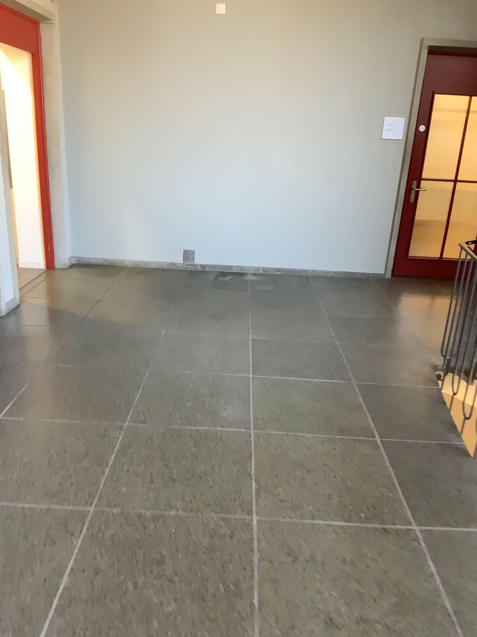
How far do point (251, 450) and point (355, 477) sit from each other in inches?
20.8

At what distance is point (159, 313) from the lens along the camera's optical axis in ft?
14.8

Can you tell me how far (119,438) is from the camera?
2.73 metres

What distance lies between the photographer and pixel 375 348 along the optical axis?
4066 mm

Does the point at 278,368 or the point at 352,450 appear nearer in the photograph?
the point at 352,450

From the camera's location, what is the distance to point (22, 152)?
15.2 feet

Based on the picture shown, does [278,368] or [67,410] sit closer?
[67,410]

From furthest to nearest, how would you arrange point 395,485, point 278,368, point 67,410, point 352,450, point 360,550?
point 278,368 > point 67,410 > point 352,450 > point 395,485 > point 360,550

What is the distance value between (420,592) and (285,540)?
20.5 inches

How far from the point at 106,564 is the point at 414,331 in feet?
10.8

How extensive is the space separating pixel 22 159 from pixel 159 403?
2828mm

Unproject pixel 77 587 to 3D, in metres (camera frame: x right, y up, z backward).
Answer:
(-0.56, -0.96, -1.85)

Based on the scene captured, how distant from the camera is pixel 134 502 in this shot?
2.28m

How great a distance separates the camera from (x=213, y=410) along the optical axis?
305cm

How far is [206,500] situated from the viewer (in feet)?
7.62

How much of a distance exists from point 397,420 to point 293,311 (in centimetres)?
186

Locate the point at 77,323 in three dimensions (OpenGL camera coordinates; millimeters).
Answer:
(-1269, -95, -4184)

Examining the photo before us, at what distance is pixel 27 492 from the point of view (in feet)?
7.48

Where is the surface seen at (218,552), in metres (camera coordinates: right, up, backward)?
(-0.07, -0.93, -2.04)

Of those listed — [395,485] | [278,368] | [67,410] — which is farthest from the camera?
[278,368]

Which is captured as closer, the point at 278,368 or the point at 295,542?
the point at 295,542

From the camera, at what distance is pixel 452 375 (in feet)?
11.1

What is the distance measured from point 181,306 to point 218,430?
6.68 ft
